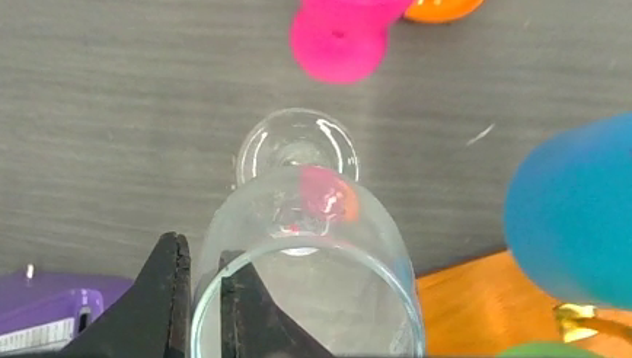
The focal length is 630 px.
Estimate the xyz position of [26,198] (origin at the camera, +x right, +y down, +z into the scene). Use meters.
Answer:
(-0.227, 0.015, 0.467)

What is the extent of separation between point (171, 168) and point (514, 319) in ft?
0.893

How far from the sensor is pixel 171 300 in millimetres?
102

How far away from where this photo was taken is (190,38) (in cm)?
49.3

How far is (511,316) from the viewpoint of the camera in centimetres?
46.2

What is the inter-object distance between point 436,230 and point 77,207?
0.273 metres

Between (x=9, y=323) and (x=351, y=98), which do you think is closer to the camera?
(x=9, y=323)

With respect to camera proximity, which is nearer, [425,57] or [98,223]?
[98,223]

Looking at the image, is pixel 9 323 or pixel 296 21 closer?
pixel 9 323

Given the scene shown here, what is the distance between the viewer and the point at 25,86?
0.479m

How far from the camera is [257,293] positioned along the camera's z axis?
107 millimetres

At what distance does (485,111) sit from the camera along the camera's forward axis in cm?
50.1

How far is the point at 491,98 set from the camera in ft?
1.649

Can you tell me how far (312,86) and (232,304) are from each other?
40.2 cm

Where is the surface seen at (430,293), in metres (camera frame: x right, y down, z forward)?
(0.079, 0.081, 0.461)

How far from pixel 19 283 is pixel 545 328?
366mm

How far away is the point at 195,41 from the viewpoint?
1.618 feet

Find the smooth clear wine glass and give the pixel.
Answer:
(324, 274)
